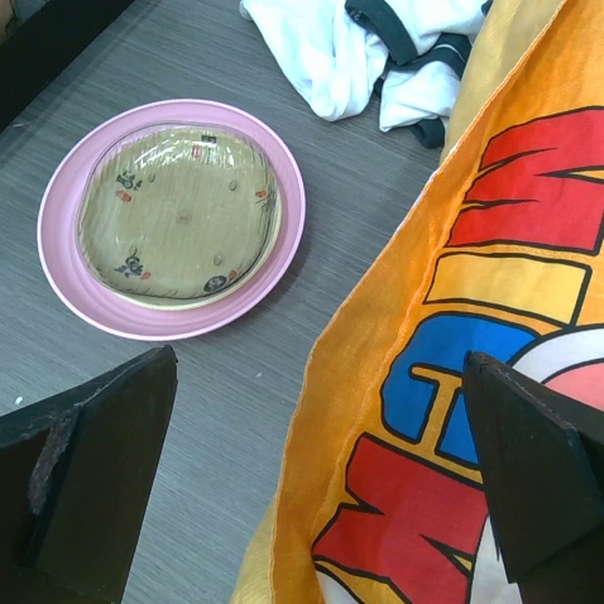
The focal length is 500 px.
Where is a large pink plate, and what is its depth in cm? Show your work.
Pixel: (89, 300)
Edges: (49, 281), (293, 159)
Size in pixels = √((293 − 49)² + (281 − 159)²) = 273 px
Real size ≈ 19.7 cm
Depth = focal length × real size ÷ size in pixels = 500 × 19.7 ÷ 273 = 36.1 cm
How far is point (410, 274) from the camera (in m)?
0.235
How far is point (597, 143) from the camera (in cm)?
21.6
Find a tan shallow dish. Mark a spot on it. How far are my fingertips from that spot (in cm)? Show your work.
Where the fingertips would meet: pixel (316, 362), depth ≈ 14.9 cm
Tan shallow dish: pixel (181, 211), depth ≈ 38.2 cm
Forward = object depth − fingertip depth = 38.2 − 14.9 = 23.3 cm
Right of the fingertips ≈ -10.9 cm
Down from the fingertips ≈ -8.8 cm
Straight-line distance = √(forward² + right² + down²) = √(23.3² + (-10.9)² + (-8.8)²) = 27.2 cm
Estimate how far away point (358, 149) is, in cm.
40.7
